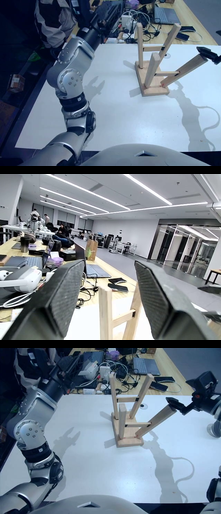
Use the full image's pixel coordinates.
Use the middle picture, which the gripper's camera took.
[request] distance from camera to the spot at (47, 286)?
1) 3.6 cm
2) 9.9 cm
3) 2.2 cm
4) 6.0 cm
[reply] 4
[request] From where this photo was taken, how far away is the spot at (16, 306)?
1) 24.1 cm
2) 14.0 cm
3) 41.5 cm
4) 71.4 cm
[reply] 3
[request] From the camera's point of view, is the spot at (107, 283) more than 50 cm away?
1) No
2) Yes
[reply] 2
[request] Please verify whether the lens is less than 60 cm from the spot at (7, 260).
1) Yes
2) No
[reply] 2
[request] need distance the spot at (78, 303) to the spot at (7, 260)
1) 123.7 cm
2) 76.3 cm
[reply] 2
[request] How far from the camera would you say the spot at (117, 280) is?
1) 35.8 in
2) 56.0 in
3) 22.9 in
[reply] 1
